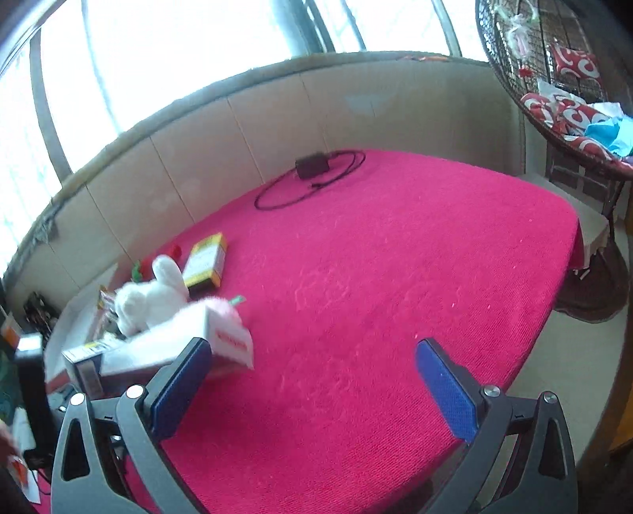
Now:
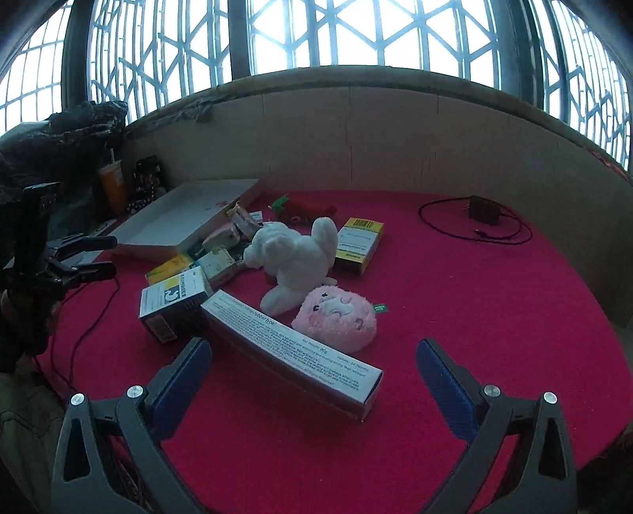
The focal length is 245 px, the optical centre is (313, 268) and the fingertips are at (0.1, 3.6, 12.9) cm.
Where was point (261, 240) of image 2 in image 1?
[120, 307]
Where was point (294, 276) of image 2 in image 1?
[158, 320]
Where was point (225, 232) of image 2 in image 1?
[104, 321]
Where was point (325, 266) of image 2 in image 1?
[180, 297]
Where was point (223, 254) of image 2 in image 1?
[108, 337]
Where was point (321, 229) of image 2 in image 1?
[159, 269]
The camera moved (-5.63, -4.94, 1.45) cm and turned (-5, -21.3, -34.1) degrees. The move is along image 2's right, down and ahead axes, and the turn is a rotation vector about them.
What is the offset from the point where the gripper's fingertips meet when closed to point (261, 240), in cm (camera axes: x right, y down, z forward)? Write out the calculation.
Match in image 1: (120, 307)
Lens distortion: too large to triangulate
Depth ≈ 24.8 cm
Right of the camera ≈ -5.4 cm
Down from the camera ≈ -2.9 cm
Offset = (right, down, depth) - fingertips = (-5.4, -2.9, 24.8) - (0.1, 3.6, 12.9) = (-5.5, -6.5, 11.9) cm
Would the fingertips close on that exact spot? no
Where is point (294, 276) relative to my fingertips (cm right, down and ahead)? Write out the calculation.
Match in image 1: (158, 320)
Lens distortion: too large to triangulate
Depth ≈ 25.1 cm
Right of the camera = (x - centre x) * depth / focal length = (294 - 313) * 25.1 / 245 = -1.9 cm
Down from the camera = (y - centre y) * depth / focal length = (276 - 268) * 25.1 / 245 = 0.8 cm
Offset = (right, down, depth) - fingertips = (-1.9, 0.8, 25.1) - (0.1, 3.6, 12.9) = (-2.0, -2.8, 12.2) cm
Would the fingertips close on that exact spot? no
